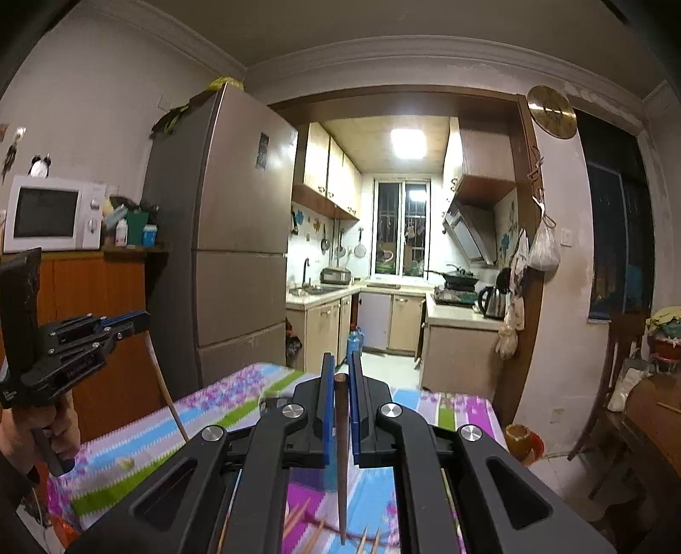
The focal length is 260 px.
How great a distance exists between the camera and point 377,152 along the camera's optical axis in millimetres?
2649

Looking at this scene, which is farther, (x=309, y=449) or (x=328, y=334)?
(x=328, y=334)

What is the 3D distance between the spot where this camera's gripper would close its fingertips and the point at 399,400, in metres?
0.61

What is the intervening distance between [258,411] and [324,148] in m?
2.22

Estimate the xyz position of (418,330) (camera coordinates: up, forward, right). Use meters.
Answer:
(-0.470, 2.917, 0.918)

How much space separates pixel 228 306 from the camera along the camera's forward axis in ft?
3.16

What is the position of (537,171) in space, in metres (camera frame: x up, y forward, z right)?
(0.607, 0.955, 1.020)

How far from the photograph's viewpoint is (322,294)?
2.28 meters

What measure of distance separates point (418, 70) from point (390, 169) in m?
2.13

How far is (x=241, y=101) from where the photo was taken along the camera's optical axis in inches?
32.44

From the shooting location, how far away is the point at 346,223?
351.6 cm

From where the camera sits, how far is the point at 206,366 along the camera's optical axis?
867mm

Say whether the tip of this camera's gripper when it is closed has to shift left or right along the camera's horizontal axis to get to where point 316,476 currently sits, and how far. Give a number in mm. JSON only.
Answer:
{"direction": "left", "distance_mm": 37}

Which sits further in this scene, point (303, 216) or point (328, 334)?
point (303, 216)

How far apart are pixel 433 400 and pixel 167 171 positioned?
1351 mm

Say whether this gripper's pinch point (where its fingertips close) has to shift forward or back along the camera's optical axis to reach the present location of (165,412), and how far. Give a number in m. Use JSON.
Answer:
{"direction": "forward", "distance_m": 0.346}

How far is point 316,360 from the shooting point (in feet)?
6.57

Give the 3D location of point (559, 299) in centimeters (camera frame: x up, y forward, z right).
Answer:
(-4.8, 98.1, 111.7)

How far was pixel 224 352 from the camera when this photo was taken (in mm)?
947

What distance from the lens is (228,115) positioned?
2.591 feet

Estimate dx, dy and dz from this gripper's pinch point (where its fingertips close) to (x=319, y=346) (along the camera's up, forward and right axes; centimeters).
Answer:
(-40.2, 188.0, -15.5)

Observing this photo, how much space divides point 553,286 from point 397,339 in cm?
217.6

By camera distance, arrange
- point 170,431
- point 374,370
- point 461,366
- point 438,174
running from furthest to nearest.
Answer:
point 438,174 → point 374,370 → point 461,366 → point 170,431

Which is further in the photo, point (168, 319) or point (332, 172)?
point (332, 172)

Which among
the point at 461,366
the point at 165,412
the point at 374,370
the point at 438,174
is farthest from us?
the point at 438,174

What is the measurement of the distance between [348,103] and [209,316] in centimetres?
142.8

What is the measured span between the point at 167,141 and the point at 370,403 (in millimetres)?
1400
